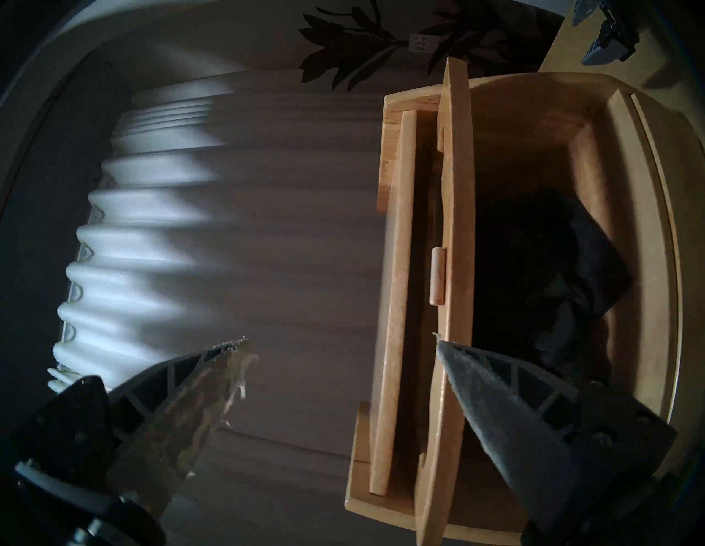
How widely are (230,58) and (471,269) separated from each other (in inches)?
77.49

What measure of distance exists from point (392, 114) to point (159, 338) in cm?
129.6

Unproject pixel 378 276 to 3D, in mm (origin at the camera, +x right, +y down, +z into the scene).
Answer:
(125, 22, 1076)

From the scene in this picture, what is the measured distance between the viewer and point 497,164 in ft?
1.115

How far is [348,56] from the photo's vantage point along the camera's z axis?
1032 millimetres

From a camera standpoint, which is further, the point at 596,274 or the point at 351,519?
the point at 351,519

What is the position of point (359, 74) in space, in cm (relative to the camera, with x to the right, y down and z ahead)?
(5.5, -87.1, 110.1)

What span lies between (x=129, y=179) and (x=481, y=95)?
1.866 m

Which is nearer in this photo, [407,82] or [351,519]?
[351,519]

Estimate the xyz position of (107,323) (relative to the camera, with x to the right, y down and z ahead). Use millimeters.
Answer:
(-1181, 257, 1143)

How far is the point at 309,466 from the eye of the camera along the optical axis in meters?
0.905

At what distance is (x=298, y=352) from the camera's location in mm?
1026

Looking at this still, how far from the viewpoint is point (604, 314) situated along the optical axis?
0.209m

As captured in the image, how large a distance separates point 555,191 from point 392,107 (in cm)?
20.1

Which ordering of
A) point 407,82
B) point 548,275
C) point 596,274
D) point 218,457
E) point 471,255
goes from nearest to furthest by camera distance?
point 471,255 → point 596,274 → point 548,275 → point 218,457 → point 407,82

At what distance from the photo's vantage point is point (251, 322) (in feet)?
3.541

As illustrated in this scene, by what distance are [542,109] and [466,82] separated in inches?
4.79

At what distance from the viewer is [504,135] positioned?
0.951 feet

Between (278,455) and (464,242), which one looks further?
(278,455)

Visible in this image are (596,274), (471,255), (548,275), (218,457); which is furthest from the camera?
(218,457)

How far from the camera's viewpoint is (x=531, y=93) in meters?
0.226

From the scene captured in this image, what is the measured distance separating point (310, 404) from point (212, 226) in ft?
2.954

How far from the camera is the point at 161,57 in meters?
1.372
